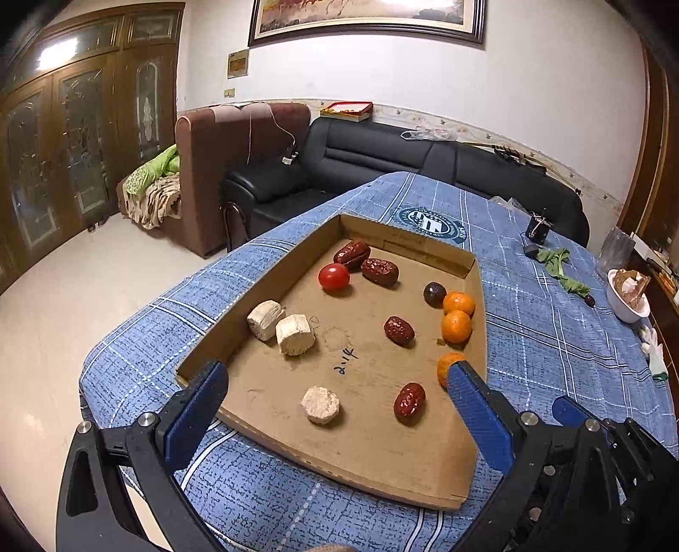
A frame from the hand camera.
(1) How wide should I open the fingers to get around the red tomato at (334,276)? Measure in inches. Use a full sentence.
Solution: The physical width of the red tomato at (334,276) comes out to 1.3 in.
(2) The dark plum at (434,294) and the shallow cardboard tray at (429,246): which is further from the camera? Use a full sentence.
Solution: Of the two, the dark plum at (434,294) and the shallow cardboard tray at (429,246), the farther is the shallow cardboard tray.
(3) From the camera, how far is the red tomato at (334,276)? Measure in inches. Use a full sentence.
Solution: Seen from the camera, the red tomato at (334,276) lies at a depth of 10.6 in.
